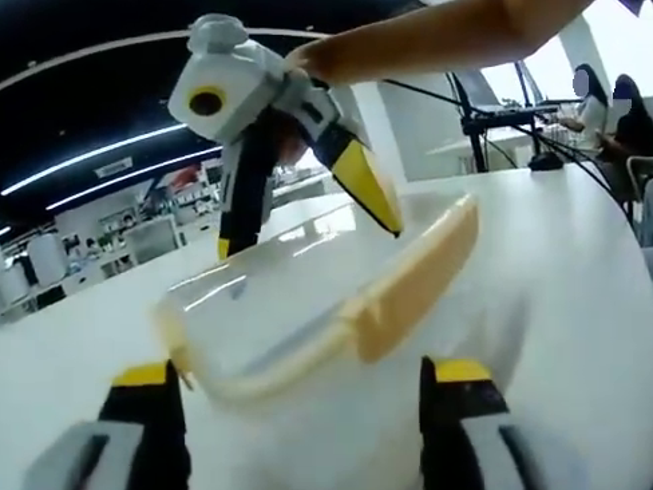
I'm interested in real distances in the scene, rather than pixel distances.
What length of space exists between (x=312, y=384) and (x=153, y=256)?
221.4 centimetres

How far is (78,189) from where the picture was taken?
12.841ft

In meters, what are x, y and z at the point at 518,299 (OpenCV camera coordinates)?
(0.145, 0.042, 0.173)

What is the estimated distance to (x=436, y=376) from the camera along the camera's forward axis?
0.083 metres

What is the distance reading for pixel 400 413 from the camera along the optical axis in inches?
4.93

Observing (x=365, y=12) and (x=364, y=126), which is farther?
(x=364, y=126)

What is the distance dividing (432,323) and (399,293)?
0.379 feet

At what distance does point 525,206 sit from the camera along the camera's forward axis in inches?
13.08

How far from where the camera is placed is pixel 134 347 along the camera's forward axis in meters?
0.267

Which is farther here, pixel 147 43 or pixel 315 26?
pixel 315 26

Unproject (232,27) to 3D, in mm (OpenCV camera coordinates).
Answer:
(-60, -147, 141)

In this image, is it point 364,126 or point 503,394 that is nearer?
point 503,394

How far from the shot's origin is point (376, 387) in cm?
14.9

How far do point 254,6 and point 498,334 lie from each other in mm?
3327

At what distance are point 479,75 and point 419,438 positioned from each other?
3.514ft

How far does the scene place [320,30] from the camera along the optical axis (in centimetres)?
308.0

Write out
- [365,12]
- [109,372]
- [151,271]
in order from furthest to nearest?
[365,12] → [151,271] → [109,372]

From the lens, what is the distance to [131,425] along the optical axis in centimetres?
5.5

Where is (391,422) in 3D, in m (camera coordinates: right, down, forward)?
(0.035, 0.090, 0.121)

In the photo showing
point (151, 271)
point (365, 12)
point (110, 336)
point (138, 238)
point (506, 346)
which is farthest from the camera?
point (365, 12)

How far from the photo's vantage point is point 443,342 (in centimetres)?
16.8

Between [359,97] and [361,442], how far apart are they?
469.0cm

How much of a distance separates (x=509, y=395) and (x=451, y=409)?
0.070 meters
